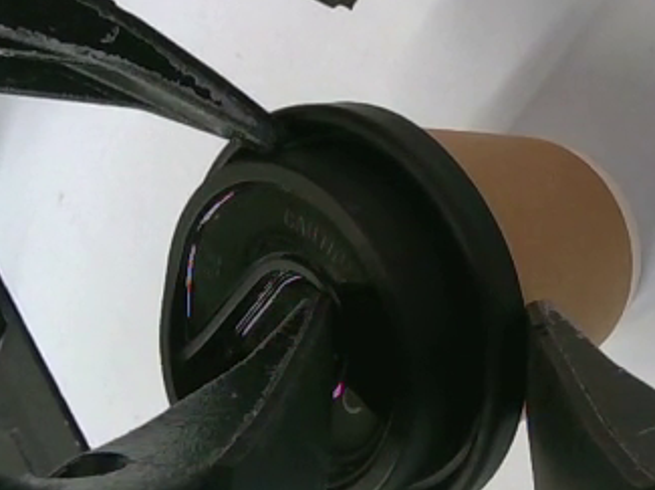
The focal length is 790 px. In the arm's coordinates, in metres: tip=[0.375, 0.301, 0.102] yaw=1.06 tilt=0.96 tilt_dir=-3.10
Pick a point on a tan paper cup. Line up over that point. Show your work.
Tan paper cup: at (565, 220)
Spot straight below the gripper: (432, 314)
Offset right in the image ≈ 0.005 m
Offset up in the image ≈ 0.014 m
Image right, in the arm's axes = (cos(yaw), sin(yaw)) = (cos(1.06), sin(1.06)) = (0.489, 0.872)
Image up, in the arm's axes = (-sin(yaw), cos(yaw)) = (-0.872, 0.489)
Move = offset right × image right + offset up × image up = 0.005 × (0.489, 0.872) + 0.014 × (-0.872, 0.489) = (-0.010, 0.011) m
Goal = tip + move = (0.375, 0.301) + (-0.010, 0.011) = (0.365, 0.312) m
Length of the move = √((-0.010)² + 0.011²) = 0.015 m
Lined up to begin with (within 0.02 m)? 0.015 < 0.02, so yes
